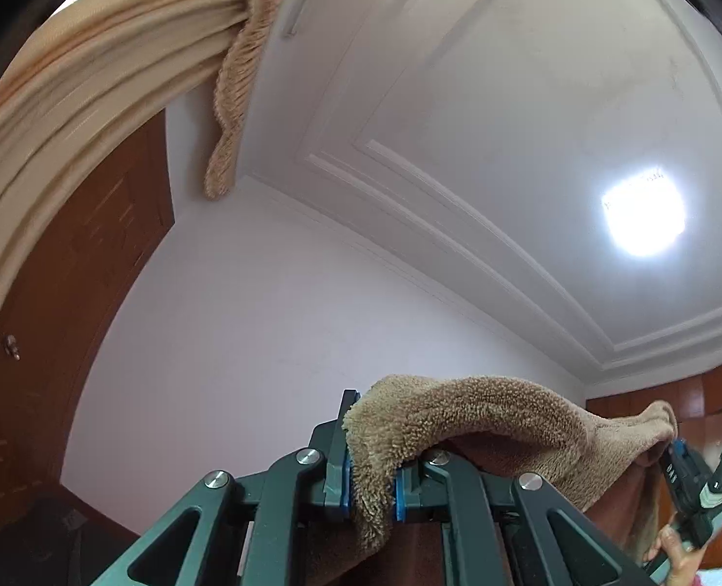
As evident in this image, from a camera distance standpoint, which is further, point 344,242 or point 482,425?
point 344,242

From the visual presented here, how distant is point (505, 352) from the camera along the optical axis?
8.889ft

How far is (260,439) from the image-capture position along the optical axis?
64.24 inches

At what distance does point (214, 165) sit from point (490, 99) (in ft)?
5.85

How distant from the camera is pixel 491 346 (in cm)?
266.3

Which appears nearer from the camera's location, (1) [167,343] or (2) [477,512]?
(2) [477,512]

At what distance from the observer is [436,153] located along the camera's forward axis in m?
1.64

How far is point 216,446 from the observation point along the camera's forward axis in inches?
59.17

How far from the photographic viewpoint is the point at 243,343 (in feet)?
6.07

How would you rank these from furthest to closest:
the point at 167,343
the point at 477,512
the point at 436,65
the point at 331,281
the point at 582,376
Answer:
1. the point at 582,376
2. the point at 331,281
3. the point at 167,343
4. the point at 436,65
5. the point at 477,512

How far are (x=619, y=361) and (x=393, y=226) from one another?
3080 mm

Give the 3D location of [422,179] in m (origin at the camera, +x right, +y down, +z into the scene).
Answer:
(0.389, -0.739, 1.824)

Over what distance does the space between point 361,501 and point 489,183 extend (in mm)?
1933

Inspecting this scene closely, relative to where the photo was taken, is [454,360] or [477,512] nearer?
[477,512]

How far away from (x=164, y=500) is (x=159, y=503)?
43 millimetres

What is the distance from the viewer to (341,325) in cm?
216.3

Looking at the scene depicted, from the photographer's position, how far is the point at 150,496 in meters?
1.16

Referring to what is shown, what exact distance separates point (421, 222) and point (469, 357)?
4.119 ft

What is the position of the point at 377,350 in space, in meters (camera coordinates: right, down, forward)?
(0.118, 0.427, 2.191)

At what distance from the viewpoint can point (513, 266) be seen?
2.14 metres

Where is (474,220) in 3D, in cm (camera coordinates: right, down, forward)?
(77.5, -50.9, 194.4)

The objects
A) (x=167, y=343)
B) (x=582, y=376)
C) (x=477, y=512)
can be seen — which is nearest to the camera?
(x=477, y=512)

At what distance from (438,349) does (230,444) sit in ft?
5.70
